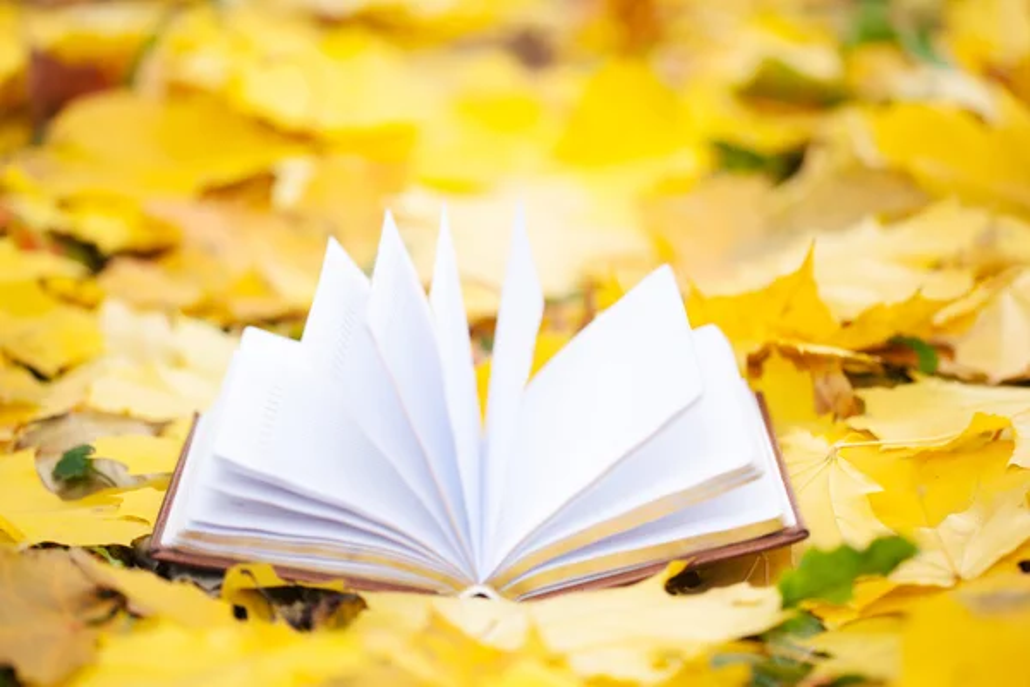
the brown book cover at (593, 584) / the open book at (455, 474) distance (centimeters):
8.1
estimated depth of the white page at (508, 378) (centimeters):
80.6
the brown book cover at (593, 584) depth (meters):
0.780
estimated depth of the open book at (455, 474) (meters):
0.798
